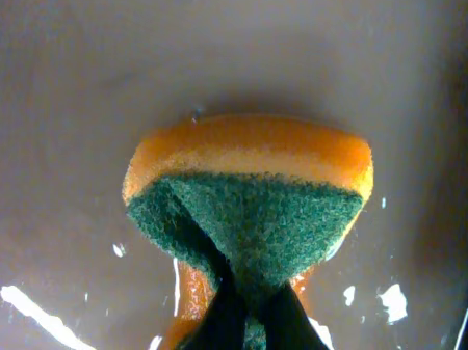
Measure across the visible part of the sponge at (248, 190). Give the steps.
Physical size ~ 4.1 cm
Edge pixels: (248, 115), (248, 286)
Size in the image = 286 - 115 = 171 px
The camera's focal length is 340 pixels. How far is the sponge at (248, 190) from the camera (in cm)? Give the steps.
Distance = focal length * physical size / size in the image = 340 * 4.1 / 171 = 8.2 cm
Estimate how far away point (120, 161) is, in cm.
9.3
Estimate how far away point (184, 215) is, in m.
0.08
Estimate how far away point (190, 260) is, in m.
0.09
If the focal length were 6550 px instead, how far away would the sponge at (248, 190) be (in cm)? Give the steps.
Distance = focal length * physical size / size in the image = 6550 * 4.1 / 171 = 157.0 cm
